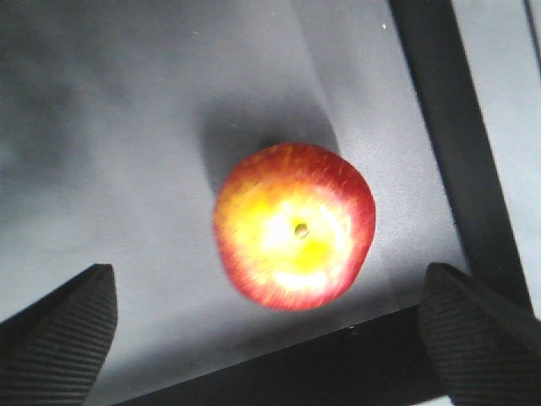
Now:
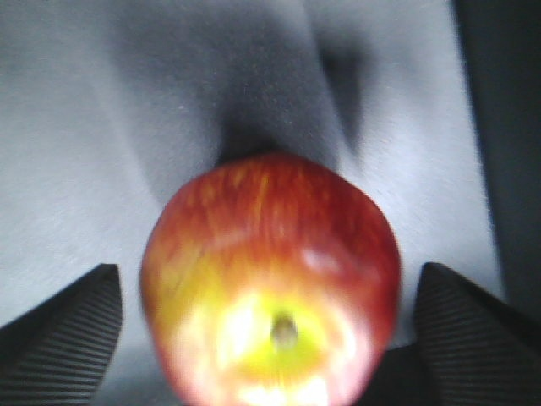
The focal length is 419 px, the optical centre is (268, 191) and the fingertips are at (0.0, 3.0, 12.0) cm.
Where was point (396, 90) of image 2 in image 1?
[373, 113]
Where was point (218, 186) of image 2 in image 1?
[262, 155]
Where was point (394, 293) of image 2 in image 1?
[369, 212]
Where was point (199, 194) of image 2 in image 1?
[251, 160]
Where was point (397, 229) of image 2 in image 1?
[382, 211]
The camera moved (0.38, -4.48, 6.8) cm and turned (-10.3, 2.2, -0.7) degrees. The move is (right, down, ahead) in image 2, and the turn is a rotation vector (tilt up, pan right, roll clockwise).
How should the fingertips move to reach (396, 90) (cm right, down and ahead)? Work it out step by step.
Same point in image 1: (373, 113)
Lens distortion: small
Corrected for the turn = (373, 113) rotated by (10.3, -2.2, 0.7) degrees = (362, 34)
Disparity in y = 34 - 90 = -56 px
Pixels from centre = 34 - 191 = -157 px
Depth = (focal length * move down - pixels from centre * move ahead) / disparity = (419 * (-4.48) - (-157) * 6.8) / (-56) = (-1877.12 - (-1067.6)) / (-56) = -809.52 / (-56) = 14.5 cm
Right of the camera = (x - centre x) * depth / focal length = (396 - 268) * 14.5 / 419 = 4.4 cm
Down from the camera = (y - centre y) * depth / focal length = (90 - 191) * 14.5 / 419 = -3.5 cm
From the fingertips = (right, down, depth) - fingertips = (4.4, -3.5, 14.5) - (0.0, 3.0, 12.0) = (4.4, -6.5, 2.5) cm
Between the fingers? no
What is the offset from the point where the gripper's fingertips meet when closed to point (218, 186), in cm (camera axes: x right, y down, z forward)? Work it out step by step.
Same point in image 1: (262, 155)
Lens distortion: small
Corrected for the turn = (262, 155) rotated by (10.3, -2.2, 0.7) degrees = (246, 77)
Disparity in y = 77 - 186 = -109 px
Pixels from centre = 77 - 191 = -114 px
Depth = (focal length * move down - pixels from centre * move ahead) / disparity = (419 * (-4.48) - (-114) * 6.8) / (-109) = (-1877.12 - (-775.2)) / (-109) = -1101.92 / (-109) = 10.1 cm
Right of the camera = (x - centre x) * depth / focal length = (218 - 268) * 10.1 / 419 = -1.2 cm
Down from the camera = (y - centre y) * depth / focal length = (186 - 191) * 10.1 / 419 = -0.1 cm
From the fingertips = (right, down, depth) - fingertips = (-1.2, -0.1, 10.1) - (0.0, 3.0, 12.0) = (-1.2, -3.1, -1.9) cm
Between the fingers? no
